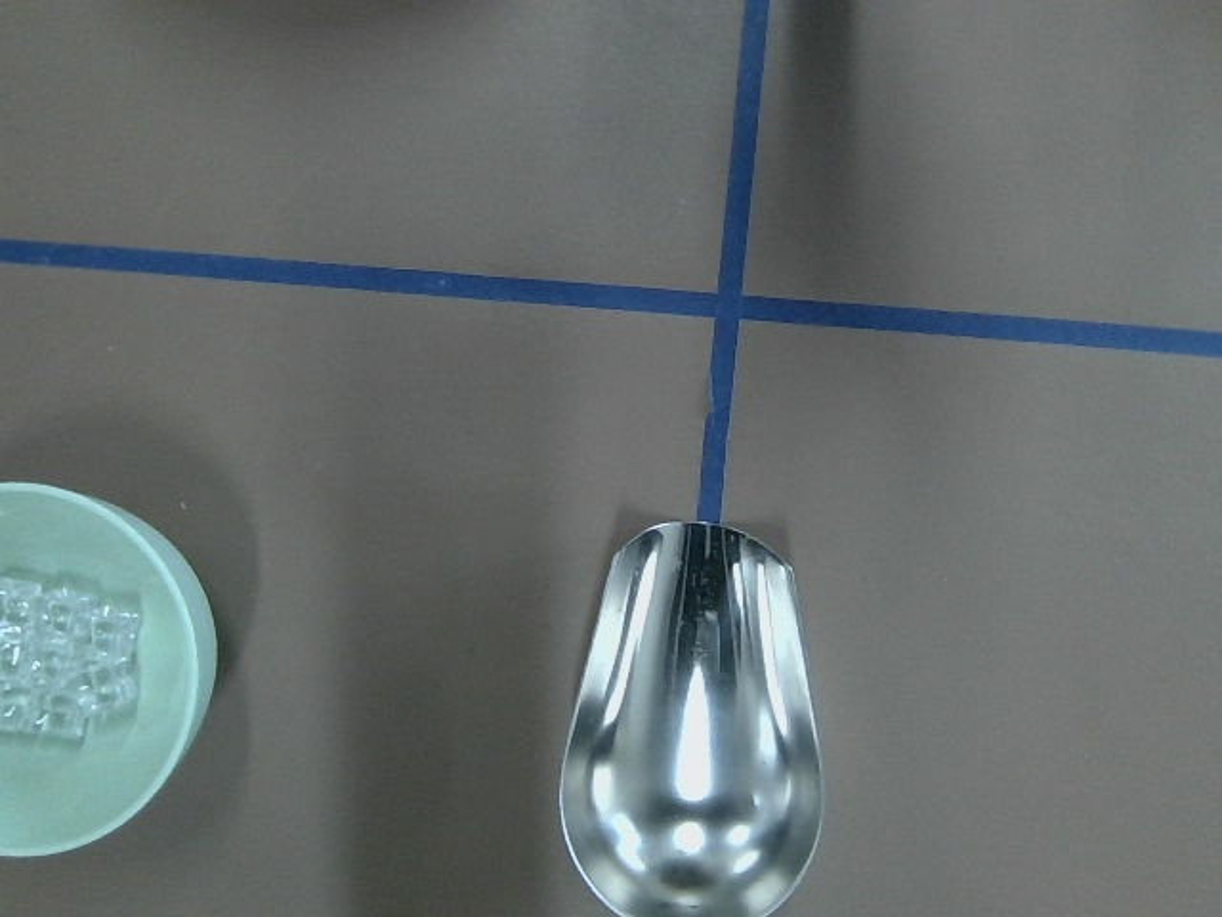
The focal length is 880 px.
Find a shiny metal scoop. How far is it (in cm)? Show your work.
Location: (690, 782)
Opposite edges: (573, 719), (812, 719)
Size in the image = 812 - 573 = 239 px
Real size ≈ 9.3 cm
Depth = focal length × real size / size in the image = 880 × 9.3 / 239 = 34.2 cm
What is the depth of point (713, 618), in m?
0.347
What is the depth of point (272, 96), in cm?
36.8
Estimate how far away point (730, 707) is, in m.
0.341
